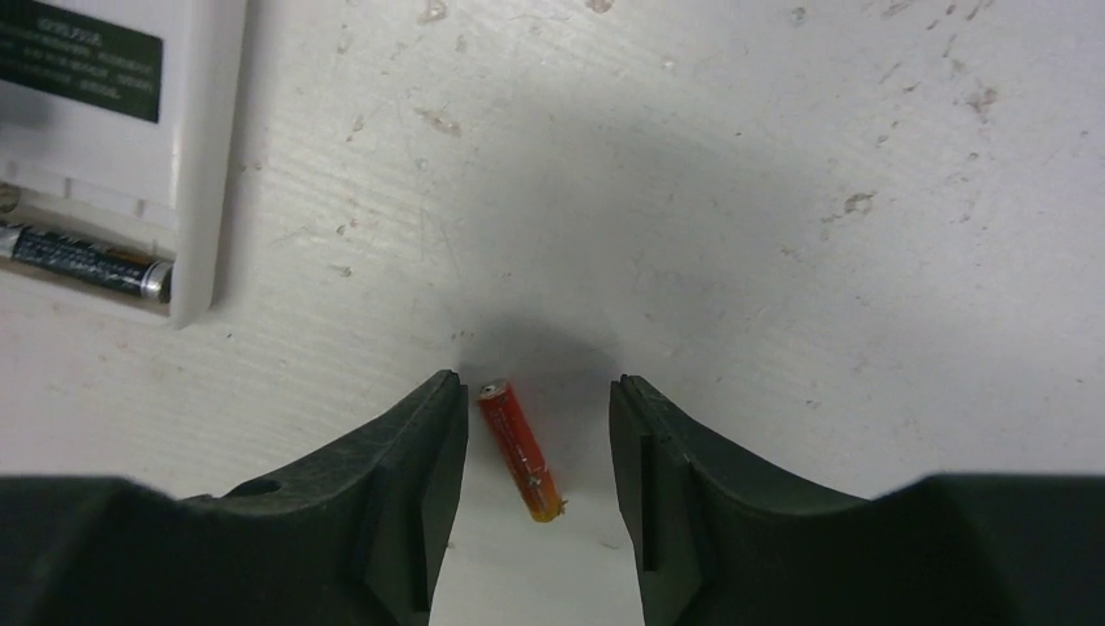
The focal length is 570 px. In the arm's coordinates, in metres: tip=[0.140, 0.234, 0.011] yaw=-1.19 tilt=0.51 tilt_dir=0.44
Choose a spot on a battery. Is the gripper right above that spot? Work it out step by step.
Battery: at (501, 407)
Spot straight below the gripper: (537, 370)
Error right in the image ≈ -0.010 m
Error up in the image ≈ -0.008 m
Image right, in the arm's axes = (cos(yaw), sin(yaw)) = (cos(-1.19), sin(-1.19)) = (0.372, -0.928)
Image up, in the arm's axes = (-sin(yaw), cos(yaw)) = (0.928, 0.372)
Move = error right × image right + error up × image up = -0.010 × (0.372, -0.928) + (-0.008) × (0.928, 0.372) = (-0.011, 0.006) m
New position = tip + move = (0.140, 0.234) + (-0.011, 0.006) = (0.129, 0.240) m
Distance to move = √((-0.011)² + 0.006²) = 0.013 m
Lined up (within 0.02 m)? 0.013 < 0.02, so yes
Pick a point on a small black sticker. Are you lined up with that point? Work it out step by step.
Small black sticker: at (74, 58)
Spot straight below the gripper: (537, 370)
Error right in the image ≈ -0.093 m
Error up in the image ≈ 0.077 m
Image right, in the arm's axes = (cos(yaw), sin(yaw)) = (cos(-1.19), sin(-1.19)) = (0.372, -0.928)
Image up, in the arm's axes = (-sin(yaw), cos(yaw)) = (0.928, 0.372)
Move = error right × image right + error up × image up = -0.093 × (0.372, -0.928) + 0.077 × (0.928, 0.372) = (0.037, 0.115) m
New position = tip + move = (0.140, 0.234) + (0.037, 0.115) = (0.177, 0.349) m
Distance to move = √(0.037² + 0.115²) = 0.121 m
Lined up (within 0.02 m)? 0.121 ≥ 0.02, so no
